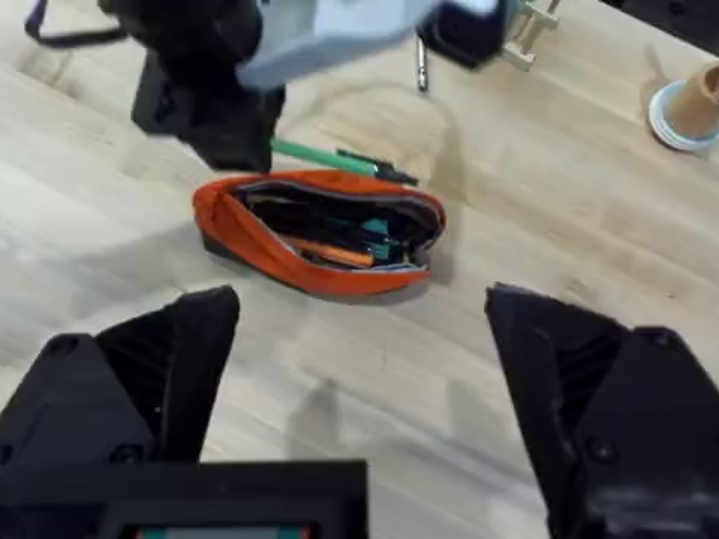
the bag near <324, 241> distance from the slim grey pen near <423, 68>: 9.2 in.
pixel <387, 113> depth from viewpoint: 23.1 in.
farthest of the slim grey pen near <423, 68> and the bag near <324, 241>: The slim grey pen.
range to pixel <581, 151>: 23.5 in.
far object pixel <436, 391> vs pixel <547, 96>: Pixel <547, 96>.
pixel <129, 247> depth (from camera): 20.8 in.
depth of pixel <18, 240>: 20.5 in.
